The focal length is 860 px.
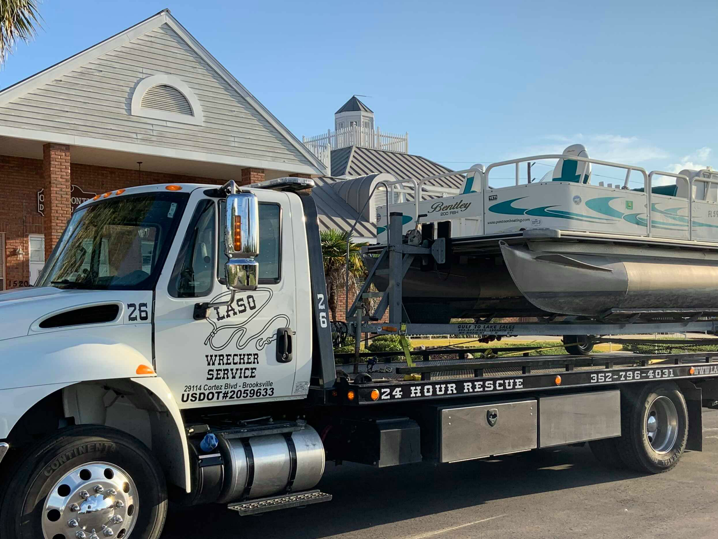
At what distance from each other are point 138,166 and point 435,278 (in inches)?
469

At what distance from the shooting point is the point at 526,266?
330 inches

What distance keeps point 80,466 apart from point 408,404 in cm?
291

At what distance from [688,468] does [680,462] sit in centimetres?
36

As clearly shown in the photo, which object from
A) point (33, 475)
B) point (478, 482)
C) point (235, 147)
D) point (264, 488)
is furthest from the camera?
point (235, 147)

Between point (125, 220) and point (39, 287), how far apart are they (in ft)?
2.56

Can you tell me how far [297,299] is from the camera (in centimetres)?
661

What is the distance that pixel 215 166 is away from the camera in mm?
19647

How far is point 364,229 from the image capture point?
2262 centimetres

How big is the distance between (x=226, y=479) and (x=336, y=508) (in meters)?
1.96

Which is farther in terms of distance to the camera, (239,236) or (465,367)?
(465,367)

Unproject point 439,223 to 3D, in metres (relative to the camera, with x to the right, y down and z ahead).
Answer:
(0.79, -0.45, 8.52)

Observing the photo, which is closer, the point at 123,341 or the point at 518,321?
the point at 123,341

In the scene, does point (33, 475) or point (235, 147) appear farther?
point (235, 147)

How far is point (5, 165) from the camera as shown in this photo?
18392mm

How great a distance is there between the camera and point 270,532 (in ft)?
22.5

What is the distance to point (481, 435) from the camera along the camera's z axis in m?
7.52

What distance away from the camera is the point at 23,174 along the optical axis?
1855 centimetres

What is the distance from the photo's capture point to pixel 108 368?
547cm

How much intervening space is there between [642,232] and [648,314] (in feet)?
3.47

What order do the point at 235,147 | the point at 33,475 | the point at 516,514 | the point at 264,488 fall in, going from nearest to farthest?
the point at 33,475
the point at 264,488
the point at 516,514
the point at 235,147

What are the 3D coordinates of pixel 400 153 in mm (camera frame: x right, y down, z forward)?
(1581, -4464, 33557)

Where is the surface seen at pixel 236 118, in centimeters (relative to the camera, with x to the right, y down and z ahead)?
(-276, -338, 1965)
